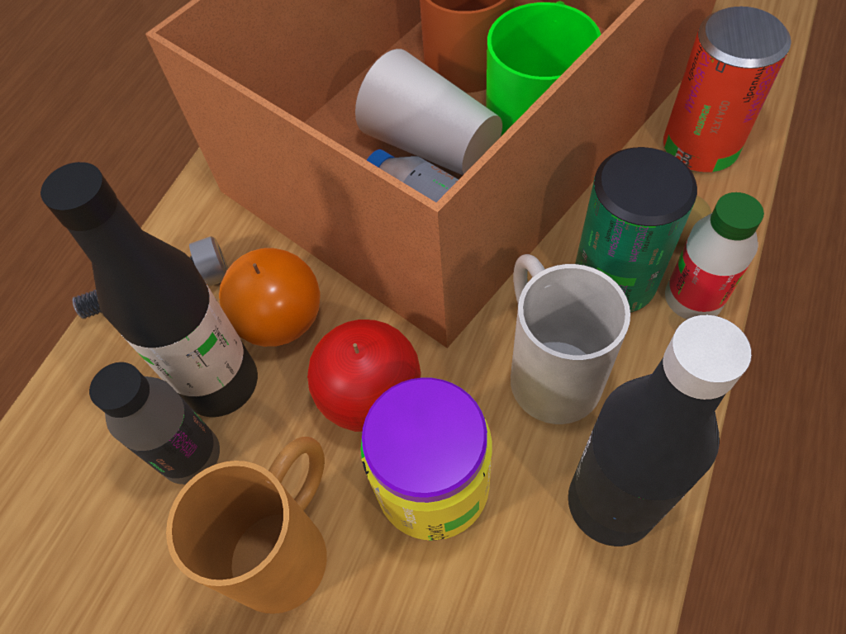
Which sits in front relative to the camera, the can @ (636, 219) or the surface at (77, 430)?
can @ (636, 219)

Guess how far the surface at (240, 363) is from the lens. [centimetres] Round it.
51

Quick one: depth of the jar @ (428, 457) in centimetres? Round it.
40

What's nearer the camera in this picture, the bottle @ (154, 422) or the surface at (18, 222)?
bottle @ (154, 422)

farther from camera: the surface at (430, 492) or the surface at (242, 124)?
surface at (242, 124)

